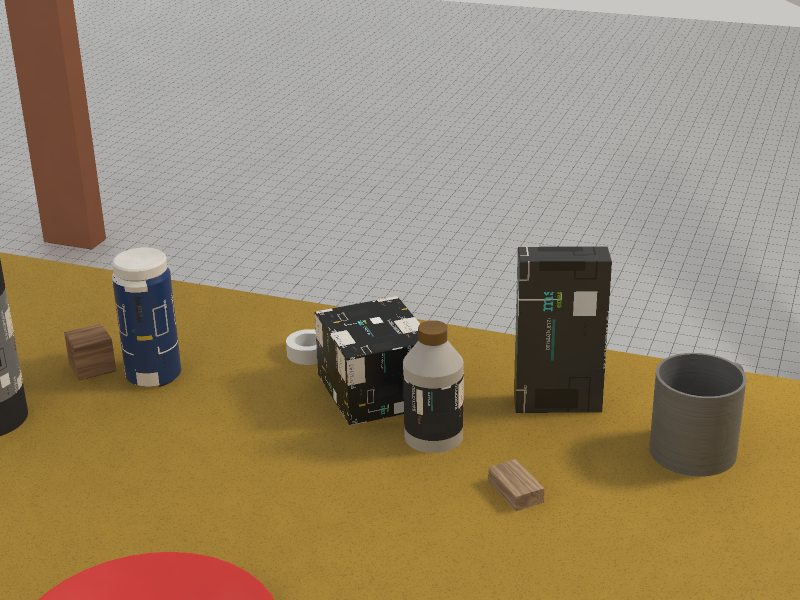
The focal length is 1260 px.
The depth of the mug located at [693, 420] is 1.24 metres.
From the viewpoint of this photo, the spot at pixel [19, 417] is 1.37 metres away.
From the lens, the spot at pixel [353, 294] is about 3.26 metres away.
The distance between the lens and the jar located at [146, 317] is 1.39 metres.
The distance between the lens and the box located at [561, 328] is 1.32 metres.
